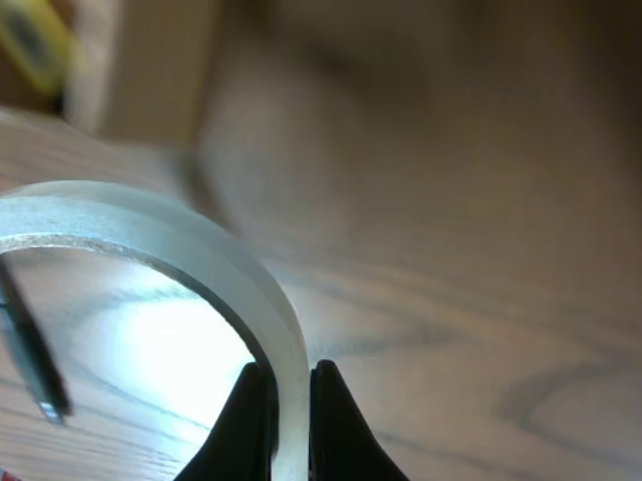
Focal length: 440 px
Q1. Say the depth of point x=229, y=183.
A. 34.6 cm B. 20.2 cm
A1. B.

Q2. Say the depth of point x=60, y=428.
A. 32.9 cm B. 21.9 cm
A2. B.

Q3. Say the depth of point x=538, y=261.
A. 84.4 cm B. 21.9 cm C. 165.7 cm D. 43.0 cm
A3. B.

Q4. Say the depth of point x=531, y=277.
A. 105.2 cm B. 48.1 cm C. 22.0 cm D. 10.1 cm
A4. C.

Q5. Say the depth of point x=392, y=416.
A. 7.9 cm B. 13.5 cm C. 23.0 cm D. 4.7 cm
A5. C.

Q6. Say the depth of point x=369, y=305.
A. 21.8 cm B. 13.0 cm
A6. A.

